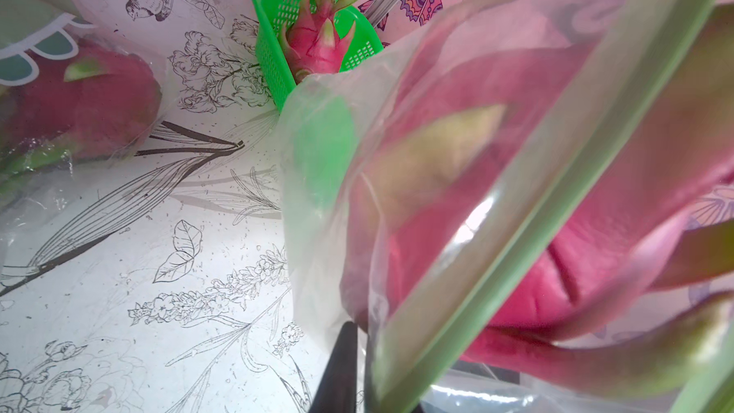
Measured left/right from the fingertips, the bag at pixel (75, 106) sits 237 mm left.
Right now, the redder dragon fruit at pixel (313, 47) is 426 mm from the gripper tips.
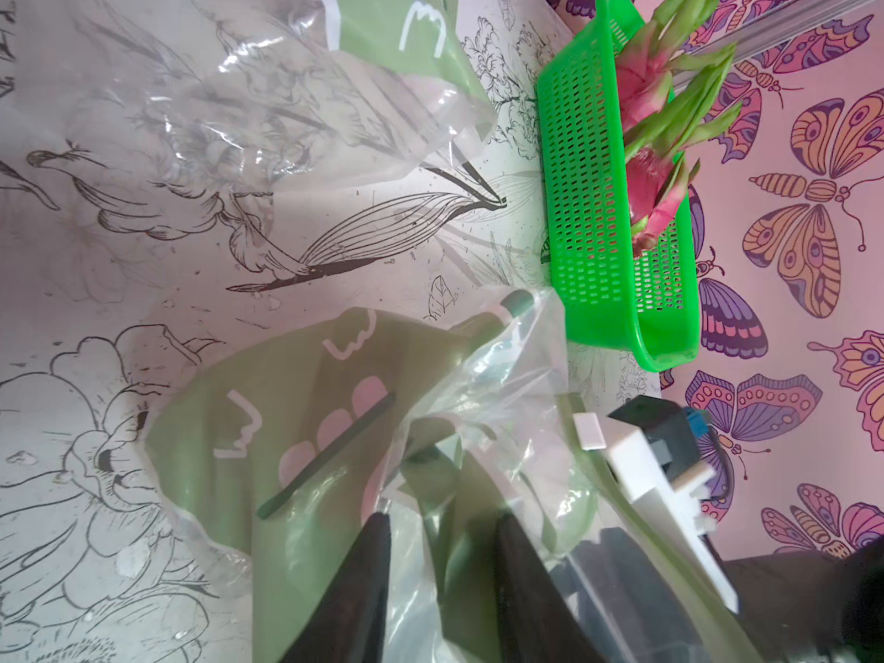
Measured left/right from the fingertips, the green basket at pixel (630, 302) sits 163 mm right.
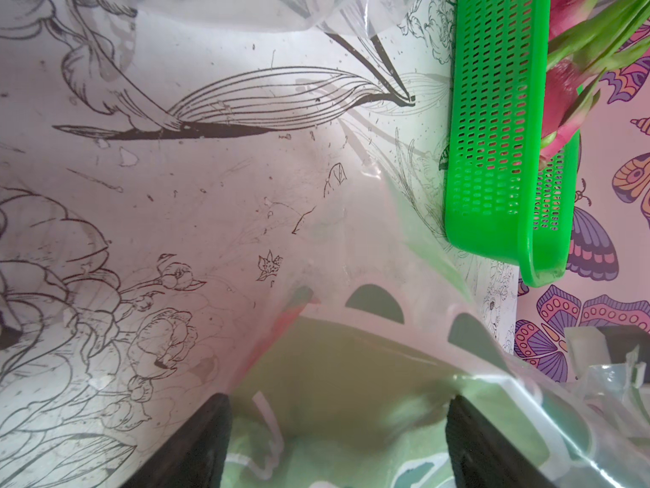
Measured left/right from the fingertips, the green basket at pixel (508, 202) sits 158 mm right.
